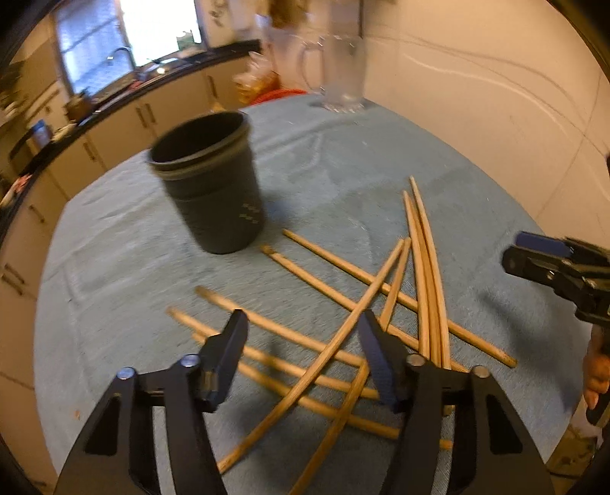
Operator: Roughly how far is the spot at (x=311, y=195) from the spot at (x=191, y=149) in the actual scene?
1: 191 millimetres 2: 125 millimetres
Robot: 2
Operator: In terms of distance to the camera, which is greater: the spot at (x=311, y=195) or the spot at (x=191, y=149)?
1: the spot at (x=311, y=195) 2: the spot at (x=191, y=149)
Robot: 1
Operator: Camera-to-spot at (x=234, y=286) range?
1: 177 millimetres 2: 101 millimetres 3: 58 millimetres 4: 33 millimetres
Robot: 1
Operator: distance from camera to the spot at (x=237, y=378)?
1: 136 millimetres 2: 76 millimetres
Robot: 1
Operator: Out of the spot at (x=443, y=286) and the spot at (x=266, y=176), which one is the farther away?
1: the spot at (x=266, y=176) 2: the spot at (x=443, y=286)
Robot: 1
